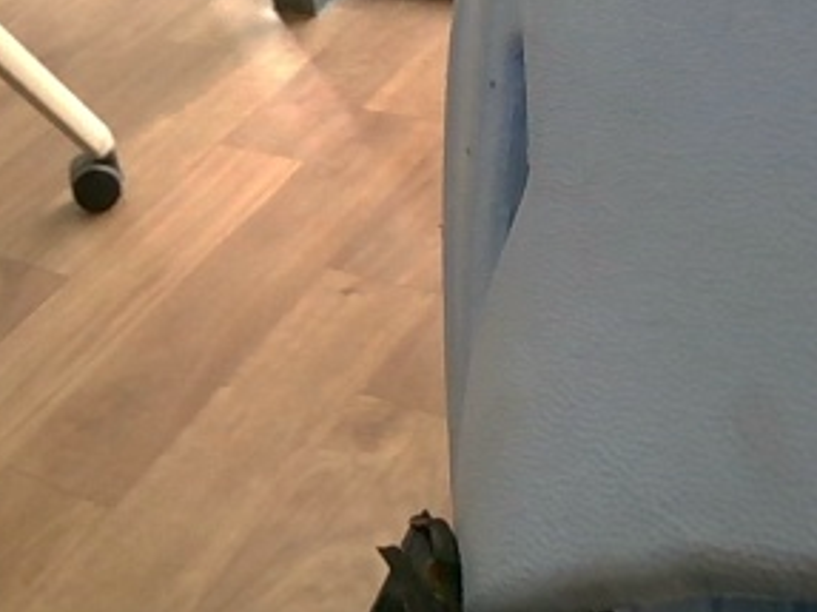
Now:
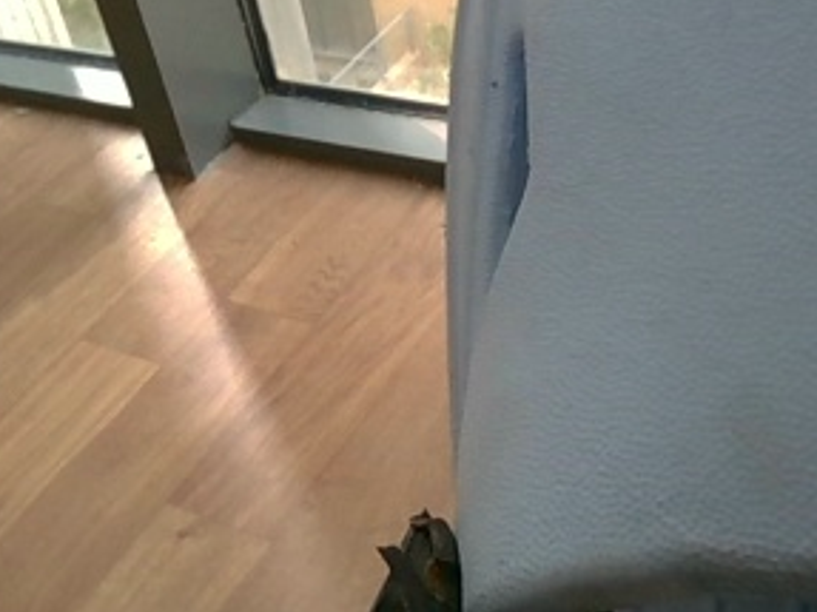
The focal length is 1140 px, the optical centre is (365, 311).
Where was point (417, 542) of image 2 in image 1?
on the gripper
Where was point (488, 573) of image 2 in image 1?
on the gripper
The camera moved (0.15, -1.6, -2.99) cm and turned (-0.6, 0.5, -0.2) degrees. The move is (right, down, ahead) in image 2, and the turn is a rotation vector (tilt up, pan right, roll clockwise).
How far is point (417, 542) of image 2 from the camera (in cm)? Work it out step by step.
Match in image 1: it moves with the camera, so can't triangulate
Depth ≈ 8.1 cm
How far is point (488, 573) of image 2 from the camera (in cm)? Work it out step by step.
Match in image 1: it moves with the camera, so can't triangulate
Depth ≈ 7.7 cm
